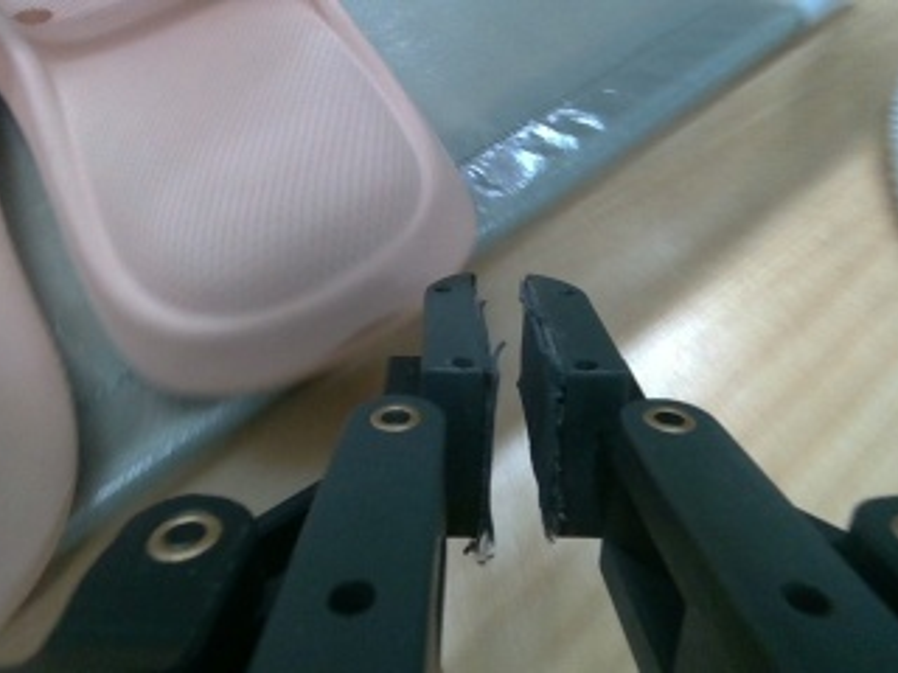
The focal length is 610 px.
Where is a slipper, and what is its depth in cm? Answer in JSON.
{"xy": [265, 206], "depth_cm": 12.5}
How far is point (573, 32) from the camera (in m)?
0.207
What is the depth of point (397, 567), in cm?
5.1
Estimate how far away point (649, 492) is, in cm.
6.3
